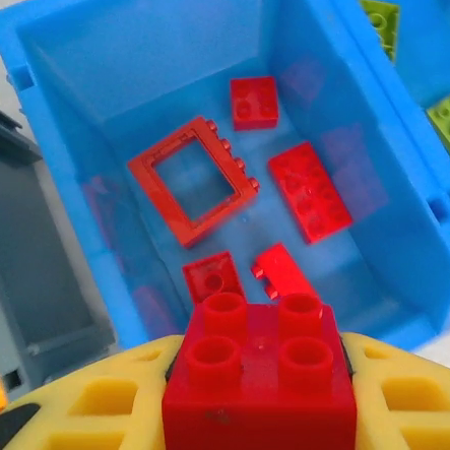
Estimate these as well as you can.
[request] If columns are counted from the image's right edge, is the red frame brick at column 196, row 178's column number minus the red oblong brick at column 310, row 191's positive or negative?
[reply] Positive
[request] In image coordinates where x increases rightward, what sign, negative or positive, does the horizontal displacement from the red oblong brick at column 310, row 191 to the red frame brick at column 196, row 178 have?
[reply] Negative
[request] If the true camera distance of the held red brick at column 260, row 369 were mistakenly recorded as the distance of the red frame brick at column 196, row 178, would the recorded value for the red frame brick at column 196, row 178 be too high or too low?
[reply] Too low
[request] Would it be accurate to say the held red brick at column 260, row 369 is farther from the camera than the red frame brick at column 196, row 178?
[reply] No
